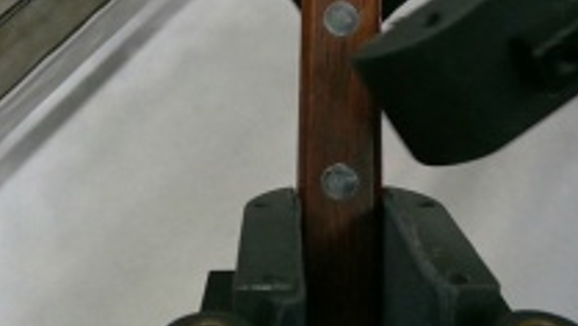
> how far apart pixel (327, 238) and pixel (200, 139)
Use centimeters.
13.8
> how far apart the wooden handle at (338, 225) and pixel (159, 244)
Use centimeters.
12.4
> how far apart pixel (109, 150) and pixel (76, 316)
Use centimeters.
6.0
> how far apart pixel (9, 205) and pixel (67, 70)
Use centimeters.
5.8
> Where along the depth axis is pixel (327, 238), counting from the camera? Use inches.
3.5
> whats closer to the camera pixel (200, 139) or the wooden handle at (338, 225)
wooden handle at (338, 225)
